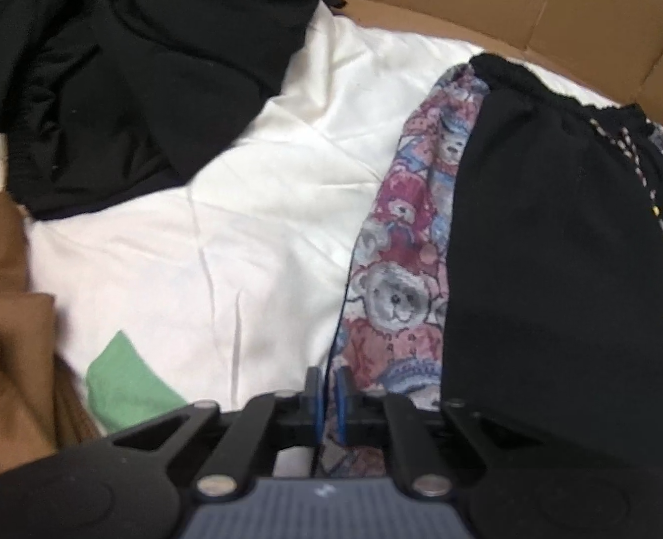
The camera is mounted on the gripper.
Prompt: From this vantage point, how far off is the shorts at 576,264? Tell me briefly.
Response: Somewhere near 7.7 inches.

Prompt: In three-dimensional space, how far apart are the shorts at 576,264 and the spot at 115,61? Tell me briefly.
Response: My estimate is 12.3 inches.

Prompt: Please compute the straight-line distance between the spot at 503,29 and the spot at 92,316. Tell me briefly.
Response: Roughly 22.1 inches in a straight line.

